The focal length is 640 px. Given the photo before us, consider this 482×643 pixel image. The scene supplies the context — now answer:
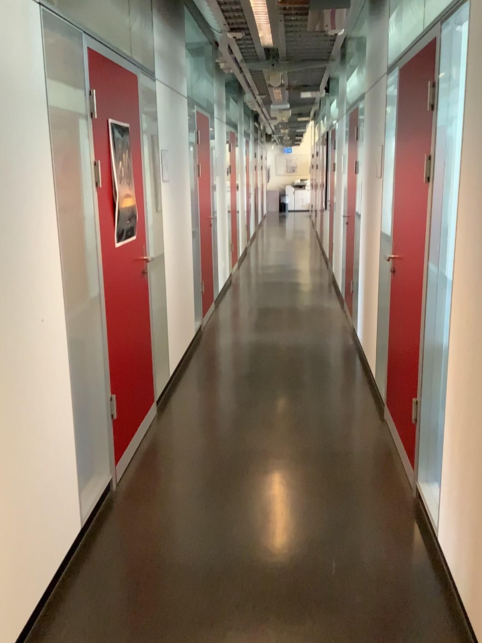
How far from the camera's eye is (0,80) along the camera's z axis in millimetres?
1935

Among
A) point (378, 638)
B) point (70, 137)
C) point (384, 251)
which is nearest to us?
point (378, 638)

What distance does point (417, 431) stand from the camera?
310 cm

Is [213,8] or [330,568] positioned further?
[213,8]

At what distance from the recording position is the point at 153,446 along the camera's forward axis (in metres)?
3.70

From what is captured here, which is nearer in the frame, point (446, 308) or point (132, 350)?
point (446, 308)

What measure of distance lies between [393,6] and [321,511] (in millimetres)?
3205

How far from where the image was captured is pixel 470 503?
2.05 m

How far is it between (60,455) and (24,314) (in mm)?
671

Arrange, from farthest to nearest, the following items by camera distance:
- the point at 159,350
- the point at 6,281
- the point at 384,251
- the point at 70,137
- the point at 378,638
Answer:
1. the point at 159,350
2. the point at 384,251
3. the point at 70,137
4. the point at 378,638
5. the point at 6,281

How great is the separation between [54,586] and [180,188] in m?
3.19

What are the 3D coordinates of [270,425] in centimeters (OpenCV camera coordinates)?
(18, 65, 399)

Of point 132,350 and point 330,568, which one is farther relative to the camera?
point 132,350

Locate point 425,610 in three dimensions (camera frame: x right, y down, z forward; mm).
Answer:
(670, 1048, 2313)

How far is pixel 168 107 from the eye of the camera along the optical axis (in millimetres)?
4586

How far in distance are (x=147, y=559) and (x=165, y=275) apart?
7.58 ft

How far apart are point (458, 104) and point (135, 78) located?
185 centimetres

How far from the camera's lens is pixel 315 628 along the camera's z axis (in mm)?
2230

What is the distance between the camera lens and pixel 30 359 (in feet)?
7.13

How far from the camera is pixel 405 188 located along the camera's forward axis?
11.5 feet

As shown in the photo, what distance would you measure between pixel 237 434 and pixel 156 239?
1404mm

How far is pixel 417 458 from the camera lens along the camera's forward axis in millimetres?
3081

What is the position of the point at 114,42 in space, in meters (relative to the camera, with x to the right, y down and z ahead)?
(-0.62, -1.37, 3.11)
